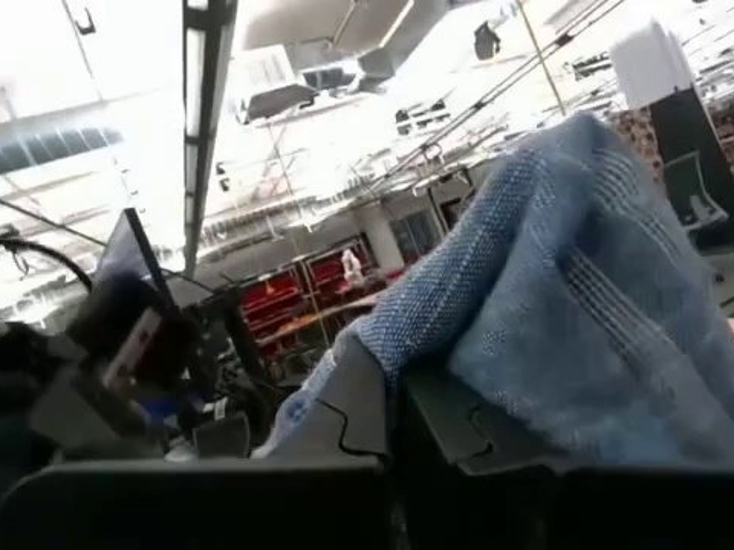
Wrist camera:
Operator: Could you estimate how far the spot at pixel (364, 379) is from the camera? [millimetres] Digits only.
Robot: 82
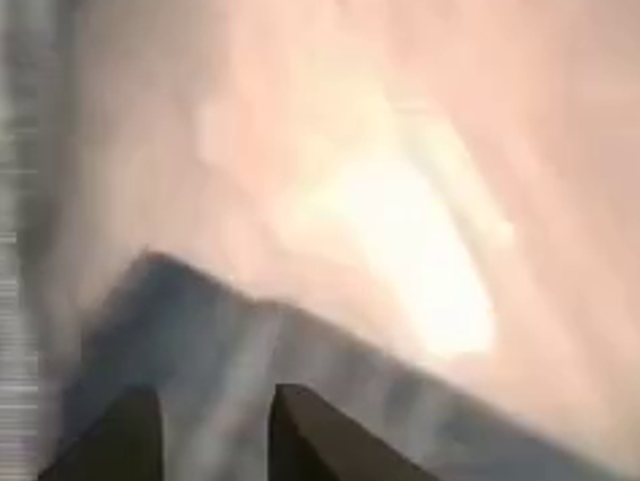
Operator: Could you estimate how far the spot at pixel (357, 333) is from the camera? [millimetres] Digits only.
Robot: 249
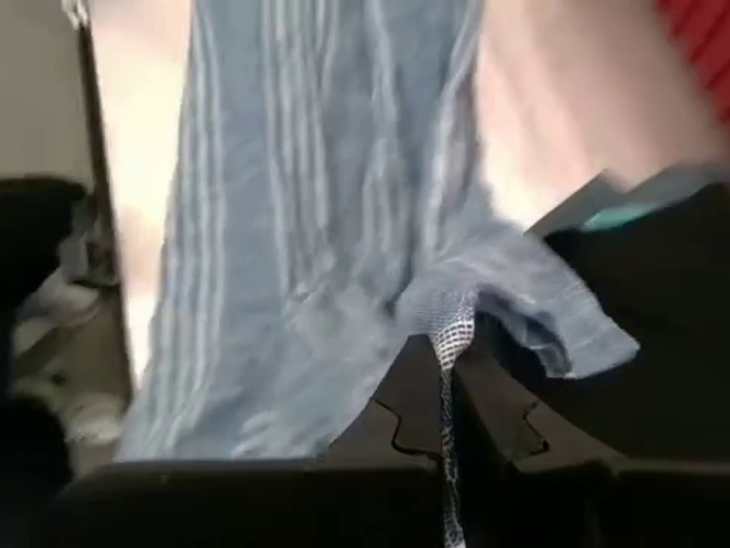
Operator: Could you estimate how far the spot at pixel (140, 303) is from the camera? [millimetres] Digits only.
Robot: 514
